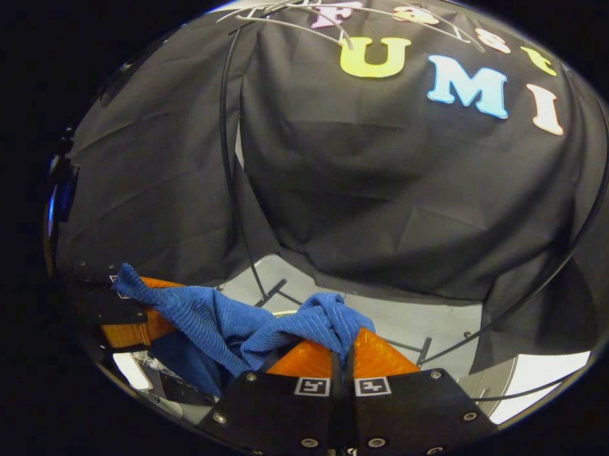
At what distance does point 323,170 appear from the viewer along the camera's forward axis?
0.809 m

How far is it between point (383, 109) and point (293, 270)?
952 millimetres

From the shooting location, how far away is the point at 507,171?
0.456m

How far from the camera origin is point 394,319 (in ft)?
2.494

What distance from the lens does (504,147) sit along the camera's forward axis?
0.424 metres

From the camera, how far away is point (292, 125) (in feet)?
2.547

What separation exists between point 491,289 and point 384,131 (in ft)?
3.428

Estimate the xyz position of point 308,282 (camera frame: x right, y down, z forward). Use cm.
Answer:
(1.4, 30.4, 97.8)

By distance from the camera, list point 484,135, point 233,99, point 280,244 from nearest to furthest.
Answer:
point 484,135 < point 233,99 < point 280,244

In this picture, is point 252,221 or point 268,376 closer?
point 268,376

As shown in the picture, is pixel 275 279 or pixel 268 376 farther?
pixel 275 279

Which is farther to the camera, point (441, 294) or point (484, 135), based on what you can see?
point (441, 294)

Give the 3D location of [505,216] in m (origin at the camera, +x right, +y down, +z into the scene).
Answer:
(0.809, -0.061, 0.522)

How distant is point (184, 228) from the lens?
882 mm

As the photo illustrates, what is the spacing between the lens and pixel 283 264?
1087 mm

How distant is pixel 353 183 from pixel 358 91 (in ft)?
1.473

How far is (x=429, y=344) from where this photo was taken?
2.011 ft

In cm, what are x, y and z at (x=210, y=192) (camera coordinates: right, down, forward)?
(-46.5, -19.1, 90.4)

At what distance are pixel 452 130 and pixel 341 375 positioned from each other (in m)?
0.851

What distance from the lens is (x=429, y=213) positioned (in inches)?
27.47

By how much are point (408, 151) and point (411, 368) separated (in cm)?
78.3

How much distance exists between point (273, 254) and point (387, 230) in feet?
2.060

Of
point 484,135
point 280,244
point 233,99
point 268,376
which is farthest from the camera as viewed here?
point 280,244
